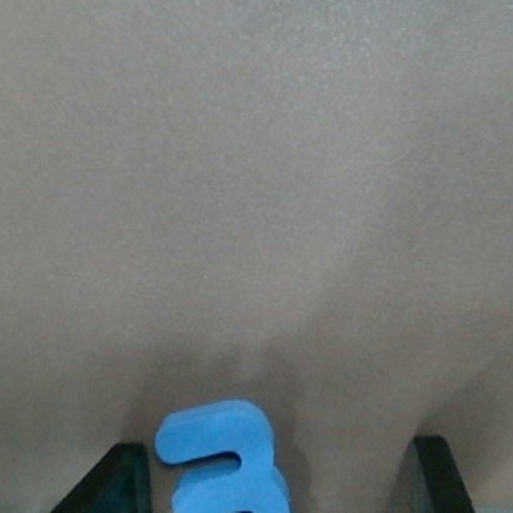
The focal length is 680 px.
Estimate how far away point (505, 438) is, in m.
0.15
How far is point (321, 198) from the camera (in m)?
0.15
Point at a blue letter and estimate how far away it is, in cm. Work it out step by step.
Location: (228, 512)
Edges: (171, 504), (283, 475)
Apparent span = sqrt((283 - 171)^2 + (504 - 475)^2) = 116 px
True span: about 2.4 cm
Distance = focal length * true span / apparent span = 680 * 2.4 / 116 = 14.1 cm
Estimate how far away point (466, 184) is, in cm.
14.7
